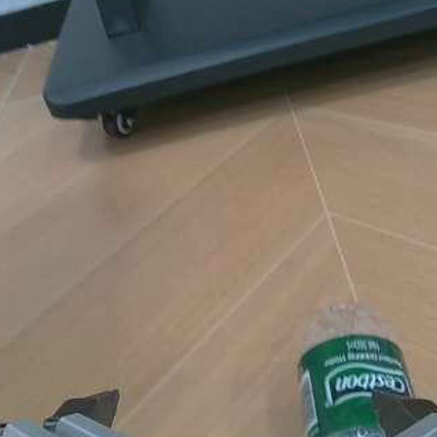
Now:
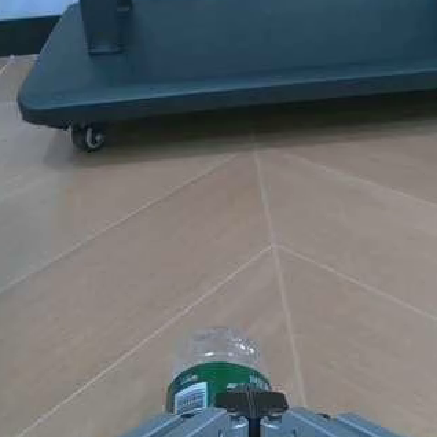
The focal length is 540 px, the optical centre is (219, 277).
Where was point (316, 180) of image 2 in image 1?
[363, 136]
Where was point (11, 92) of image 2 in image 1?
[36, 86]
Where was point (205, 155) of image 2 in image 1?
[241, 125]
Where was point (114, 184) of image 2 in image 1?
[153, 169]
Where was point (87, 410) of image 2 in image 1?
[162, 411]
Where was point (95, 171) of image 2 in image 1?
[132, 157]
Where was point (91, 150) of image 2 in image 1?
[124, 136]
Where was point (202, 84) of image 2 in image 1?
[230, 51]
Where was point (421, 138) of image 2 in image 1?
out of view
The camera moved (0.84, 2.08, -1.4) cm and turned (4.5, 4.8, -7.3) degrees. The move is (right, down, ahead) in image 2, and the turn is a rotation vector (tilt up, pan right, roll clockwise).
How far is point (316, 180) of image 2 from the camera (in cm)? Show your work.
Match in image 1: (363, 136)
Lens distortion: small
Without the rotation = (363, 136) rotated by (-4.5, -4.8, 7.3) degrees = (327, 198)
Parallax in y = 198 - 180 = 18 px
Pixels from centre = 198 - 277 = -79 px
Depth = (focal length · move down - pixels from centre · move ahead) / parallax = (540 · 2.08 - (-79) · (-1.4)) / 18 = (1123.2 - 110.6) / 18 = 1012.6 / 18 = 56.3 cm
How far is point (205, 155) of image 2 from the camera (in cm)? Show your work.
Match in image 1: (241, 125)
Lens distortion: small
Without the rotation = (241, 125) rotated by (-4.5, -4.8, 7.3) degrees = (212, 171)
Parallax in y = 171 - 155 = 16 px
Pixels from centre = 171 - 277 = -106 px
Depth = (focal length · move down - pixels from centre · move ahead) / parallax = (540 · 2.08 - (-106) · (-1.4)) / 16 = (1123.2 - 148.4) / 16 = 974.8 / 16 = 60.9 cm
